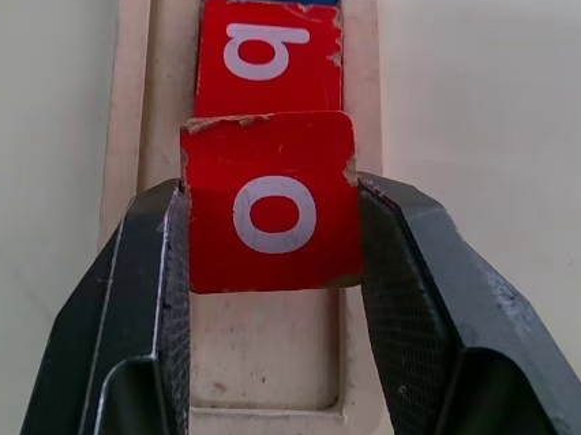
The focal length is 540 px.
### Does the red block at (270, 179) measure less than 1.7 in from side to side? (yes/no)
yes

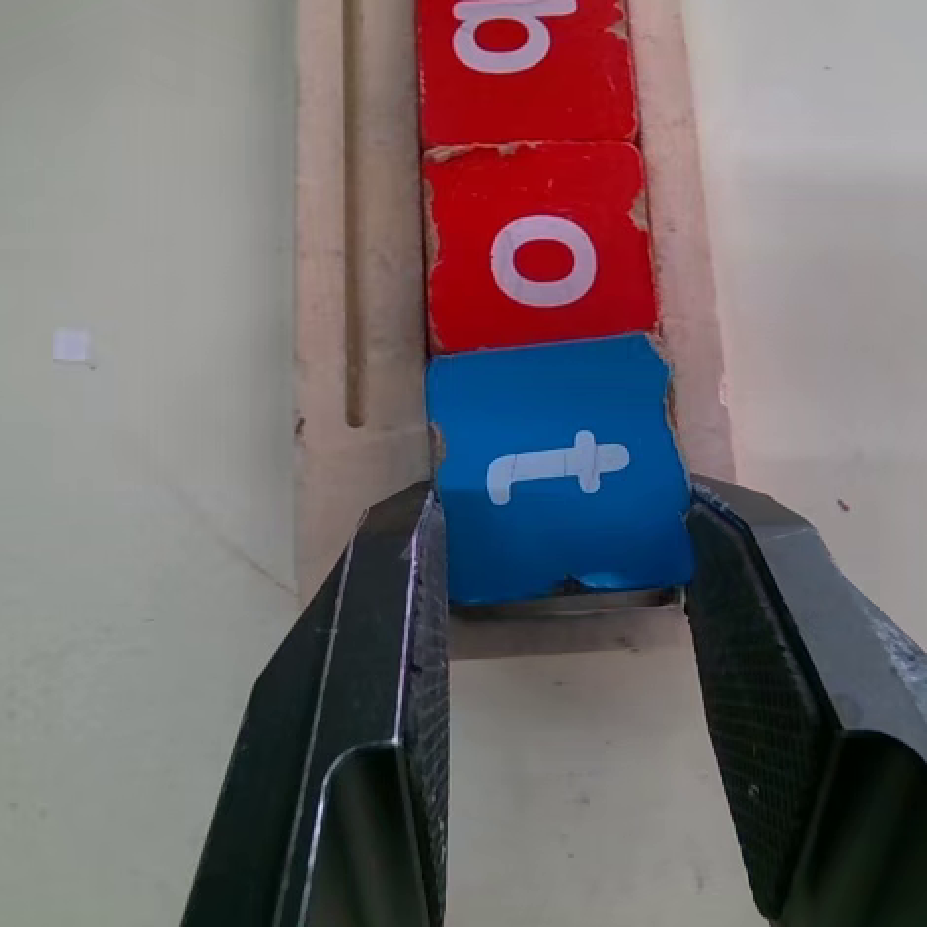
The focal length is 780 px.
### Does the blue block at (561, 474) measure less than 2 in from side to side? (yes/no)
yes

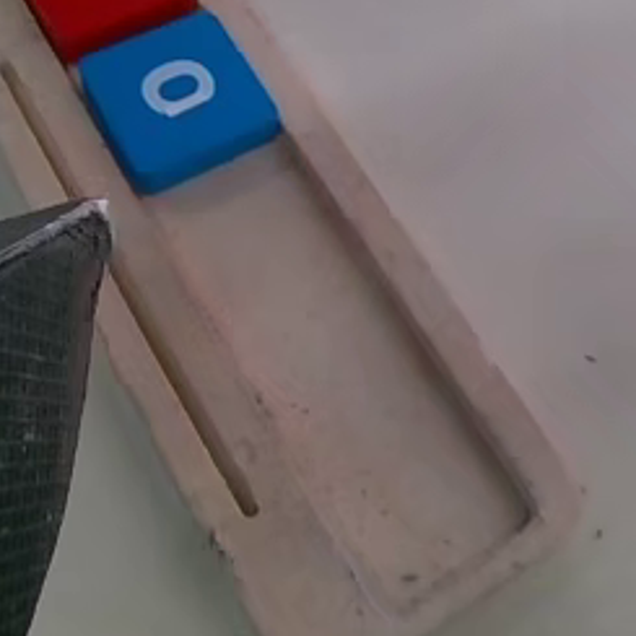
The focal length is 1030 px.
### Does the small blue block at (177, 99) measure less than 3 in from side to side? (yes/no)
yes

